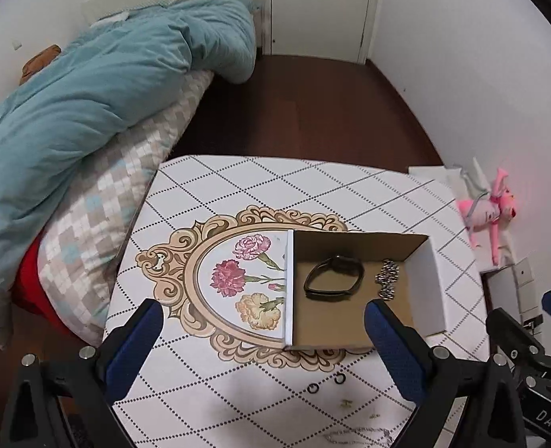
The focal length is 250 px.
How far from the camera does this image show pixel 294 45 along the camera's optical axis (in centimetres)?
169.9

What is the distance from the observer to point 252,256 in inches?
12.28

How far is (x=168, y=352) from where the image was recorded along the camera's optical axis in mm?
239

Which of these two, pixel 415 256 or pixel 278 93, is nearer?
pixel 415 256

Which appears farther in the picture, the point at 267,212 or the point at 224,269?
the point at 267,212

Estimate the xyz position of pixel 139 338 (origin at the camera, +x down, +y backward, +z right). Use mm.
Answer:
(45, -78, -53)

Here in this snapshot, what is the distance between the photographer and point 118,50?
1.167ft

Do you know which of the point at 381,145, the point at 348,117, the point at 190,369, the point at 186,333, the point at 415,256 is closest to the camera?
the point at 190,369

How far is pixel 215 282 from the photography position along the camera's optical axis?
0.291 metres

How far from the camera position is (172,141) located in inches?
18.42

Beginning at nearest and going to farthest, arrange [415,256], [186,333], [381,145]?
[186,333] < [415,256] < [381,145]

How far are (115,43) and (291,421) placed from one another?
31.06 inches

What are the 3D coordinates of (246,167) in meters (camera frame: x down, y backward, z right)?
(-0.093, -0.395, -0.048)

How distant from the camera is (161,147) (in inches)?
17.05

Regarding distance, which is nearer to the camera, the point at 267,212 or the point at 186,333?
the point at 186,333

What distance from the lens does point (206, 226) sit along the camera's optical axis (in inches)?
13.10

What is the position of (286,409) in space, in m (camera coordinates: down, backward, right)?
(0.203, -0.213, 0.015)

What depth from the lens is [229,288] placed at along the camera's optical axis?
0.288 metres

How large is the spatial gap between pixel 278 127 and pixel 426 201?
0.932m

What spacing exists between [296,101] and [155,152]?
44.01 inches

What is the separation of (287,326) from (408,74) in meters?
1.662

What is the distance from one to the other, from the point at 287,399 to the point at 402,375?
208mm

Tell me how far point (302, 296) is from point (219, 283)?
102 millimetres
